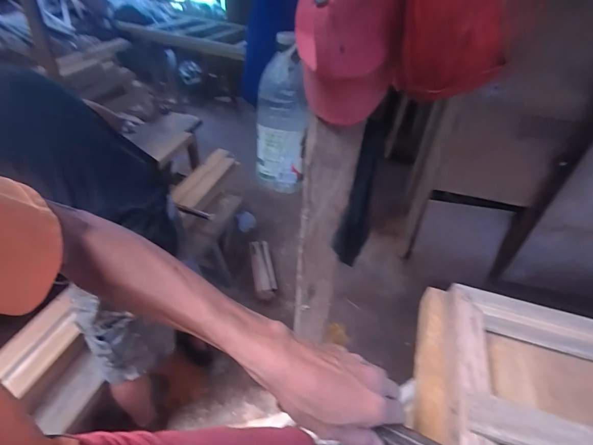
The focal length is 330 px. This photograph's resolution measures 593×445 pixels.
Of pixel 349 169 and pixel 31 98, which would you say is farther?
pixel 31 98

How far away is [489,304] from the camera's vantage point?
0.49 m

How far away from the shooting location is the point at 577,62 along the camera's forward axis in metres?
1.27

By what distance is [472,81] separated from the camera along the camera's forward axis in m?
0.37

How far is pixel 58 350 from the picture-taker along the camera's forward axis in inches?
41.26

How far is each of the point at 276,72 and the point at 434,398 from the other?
1.693 feet

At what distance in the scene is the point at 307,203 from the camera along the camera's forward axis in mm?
644

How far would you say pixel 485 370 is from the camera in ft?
1.35

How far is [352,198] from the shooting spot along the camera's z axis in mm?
614

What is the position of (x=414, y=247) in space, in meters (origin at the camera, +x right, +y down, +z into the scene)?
(0.657, 0.138, 1.855)

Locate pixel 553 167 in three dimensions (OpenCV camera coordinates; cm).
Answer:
(118.9, -25.6, 153.6)

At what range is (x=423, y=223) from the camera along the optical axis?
1804mm

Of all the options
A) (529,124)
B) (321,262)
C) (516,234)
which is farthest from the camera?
(516,234)

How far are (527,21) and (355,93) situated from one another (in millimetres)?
1160

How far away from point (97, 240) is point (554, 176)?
6.247 ft

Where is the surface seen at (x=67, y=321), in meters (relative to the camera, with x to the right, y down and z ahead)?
(-0.738, 0.318, 1.069)

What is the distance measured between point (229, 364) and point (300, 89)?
53.19 inches

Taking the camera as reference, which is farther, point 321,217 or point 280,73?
point 321,217

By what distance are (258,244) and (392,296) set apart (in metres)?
0.80

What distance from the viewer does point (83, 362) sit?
3.478ft

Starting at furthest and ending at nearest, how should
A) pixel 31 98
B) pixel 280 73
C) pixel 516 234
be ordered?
1. pixel 516 234
2. pixel 31 98
3. pixel 280 73

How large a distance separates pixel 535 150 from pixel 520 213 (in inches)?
13.94

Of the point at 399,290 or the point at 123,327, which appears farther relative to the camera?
the point at 399,290
